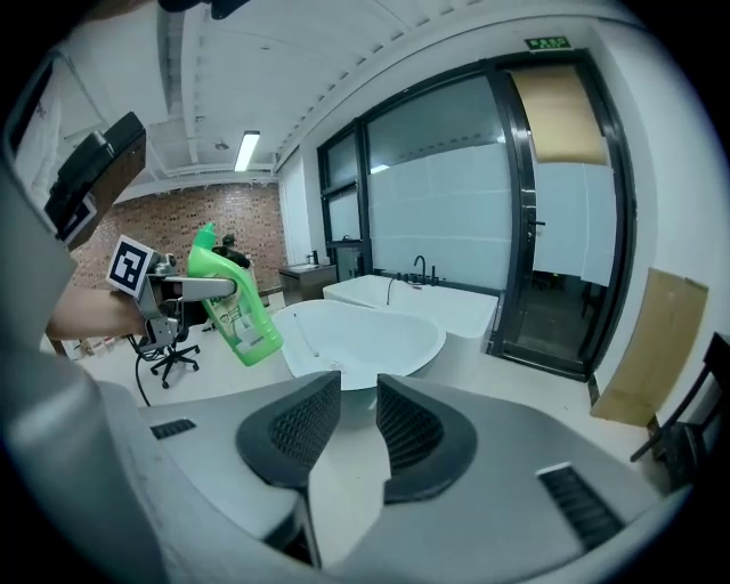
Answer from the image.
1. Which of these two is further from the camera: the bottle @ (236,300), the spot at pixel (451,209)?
spot at pixel (451,209)
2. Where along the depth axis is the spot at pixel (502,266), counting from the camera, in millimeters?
1122
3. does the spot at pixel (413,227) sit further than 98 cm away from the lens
Yes.
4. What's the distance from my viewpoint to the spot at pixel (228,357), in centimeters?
141.8
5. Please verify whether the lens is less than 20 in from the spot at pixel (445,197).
No.
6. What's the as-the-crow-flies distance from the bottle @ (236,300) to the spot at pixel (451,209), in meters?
1.602
